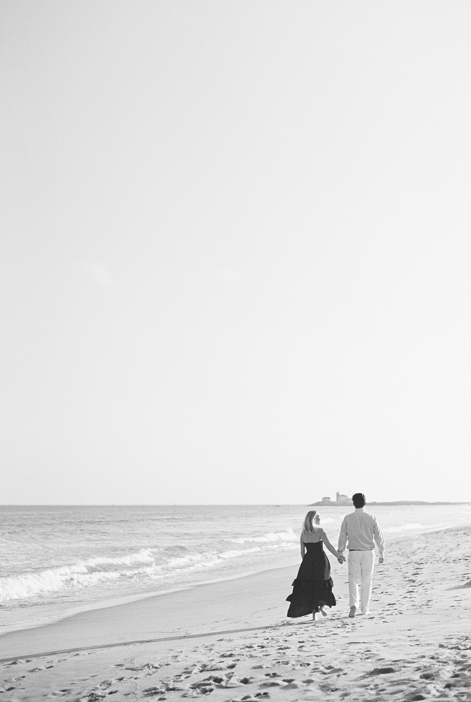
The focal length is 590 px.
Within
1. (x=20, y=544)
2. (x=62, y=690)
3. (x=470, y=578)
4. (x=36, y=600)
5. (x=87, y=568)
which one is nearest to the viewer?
(x=62, y=690)

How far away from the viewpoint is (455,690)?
4.41 meters

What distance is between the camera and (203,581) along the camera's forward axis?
18484 millimetres

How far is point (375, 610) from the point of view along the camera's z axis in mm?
9062

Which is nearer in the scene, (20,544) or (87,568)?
(87,568)

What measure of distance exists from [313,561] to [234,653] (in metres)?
2.83

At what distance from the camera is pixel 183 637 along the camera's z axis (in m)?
8.46

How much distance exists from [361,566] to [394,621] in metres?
1.04

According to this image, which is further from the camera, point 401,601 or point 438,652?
point 401,601

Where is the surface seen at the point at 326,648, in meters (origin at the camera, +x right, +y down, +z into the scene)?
(0.98, 3.20, 6.34)

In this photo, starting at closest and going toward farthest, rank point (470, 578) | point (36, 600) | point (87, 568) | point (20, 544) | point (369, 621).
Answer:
point (369, 621) < point (470, 578) < point (36, 600) < point (87, 568) < point (20, 544)

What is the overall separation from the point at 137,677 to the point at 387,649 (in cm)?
252

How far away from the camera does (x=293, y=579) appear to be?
1689 centimetres

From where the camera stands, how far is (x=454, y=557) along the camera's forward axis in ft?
57.7

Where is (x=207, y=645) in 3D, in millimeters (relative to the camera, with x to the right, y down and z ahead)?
(-342, 3623, 7254)

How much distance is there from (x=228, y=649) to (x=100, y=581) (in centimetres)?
1428

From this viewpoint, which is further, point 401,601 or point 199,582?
point 199,582

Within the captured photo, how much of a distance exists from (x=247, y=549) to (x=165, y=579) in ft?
40.6

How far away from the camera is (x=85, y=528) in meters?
50.4

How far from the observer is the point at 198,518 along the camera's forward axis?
3044 inches

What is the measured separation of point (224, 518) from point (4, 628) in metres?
70.8

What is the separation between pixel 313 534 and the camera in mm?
9219

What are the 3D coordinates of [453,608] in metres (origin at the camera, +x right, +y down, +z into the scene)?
(3.15, 3.73, 8.52)
